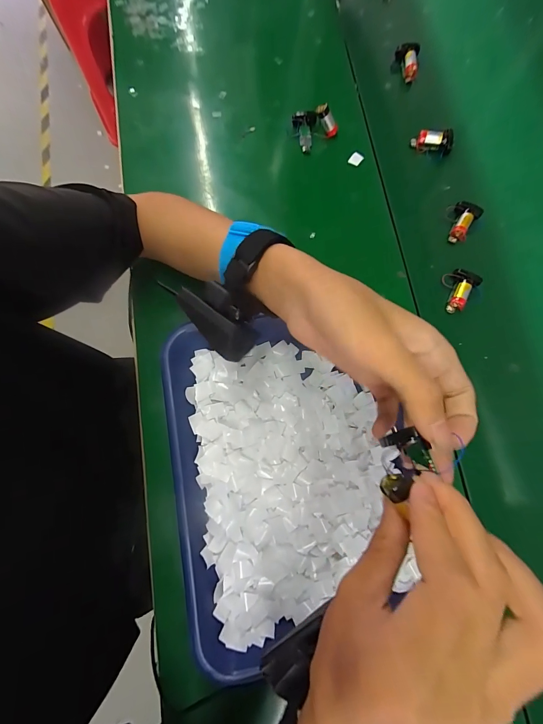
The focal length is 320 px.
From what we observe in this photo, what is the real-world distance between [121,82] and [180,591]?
657 mm

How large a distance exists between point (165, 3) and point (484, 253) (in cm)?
59.1

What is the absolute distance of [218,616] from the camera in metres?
0.31

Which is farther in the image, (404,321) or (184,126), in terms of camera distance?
(184,126)

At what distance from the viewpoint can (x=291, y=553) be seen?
12.60 inches

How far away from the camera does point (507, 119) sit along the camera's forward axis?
456mm

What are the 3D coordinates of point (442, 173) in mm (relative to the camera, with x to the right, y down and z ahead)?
(233, -259, 438)

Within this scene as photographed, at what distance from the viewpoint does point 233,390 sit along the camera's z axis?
354 mm

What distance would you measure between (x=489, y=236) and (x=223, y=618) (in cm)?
53.5

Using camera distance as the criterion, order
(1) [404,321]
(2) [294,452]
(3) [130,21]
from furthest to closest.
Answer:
(3) [130,21]
(2) [294,452]
(1) [404,321]

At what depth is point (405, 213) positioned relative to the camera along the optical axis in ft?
1.46

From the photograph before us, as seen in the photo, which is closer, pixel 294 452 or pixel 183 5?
pixel 294 452

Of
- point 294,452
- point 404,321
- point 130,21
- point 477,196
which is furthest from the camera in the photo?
point 130,21

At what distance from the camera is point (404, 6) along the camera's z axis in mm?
503

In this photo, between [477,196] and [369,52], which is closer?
[477,196]

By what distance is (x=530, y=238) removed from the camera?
418 mm

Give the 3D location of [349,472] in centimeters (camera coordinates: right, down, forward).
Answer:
(8.2, 11.6, 33.5)

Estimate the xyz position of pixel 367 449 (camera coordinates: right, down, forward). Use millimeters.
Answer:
(104, 95, 346)

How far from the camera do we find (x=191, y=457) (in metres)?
0.33

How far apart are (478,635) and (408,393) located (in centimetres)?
9.7

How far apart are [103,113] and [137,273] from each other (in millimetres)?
1305

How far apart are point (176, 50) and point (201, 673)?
29.92 inches

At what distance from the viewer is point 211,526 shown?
0.32 metres
